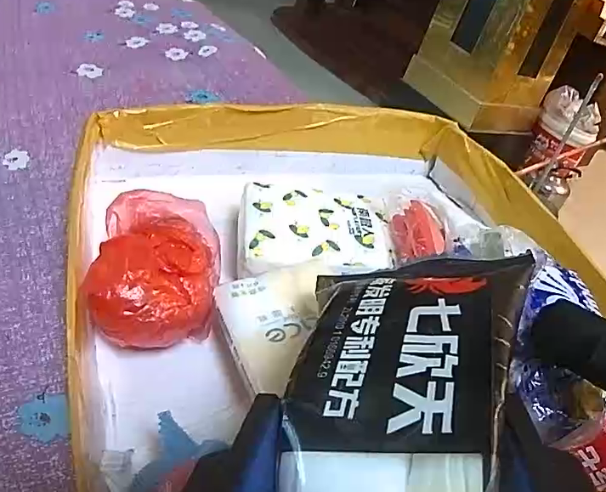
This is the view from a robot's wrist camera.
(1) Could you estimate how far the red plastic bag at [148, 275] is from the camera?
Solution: Looks like 18.9 centimeters.
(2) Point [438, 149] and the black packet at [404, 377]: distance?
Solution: ~25.4 centimeters
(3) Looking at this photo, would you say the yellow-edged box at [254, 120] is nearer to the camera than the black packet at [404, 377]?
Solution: nope
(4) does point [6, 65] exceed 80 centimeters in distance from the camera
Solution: nope
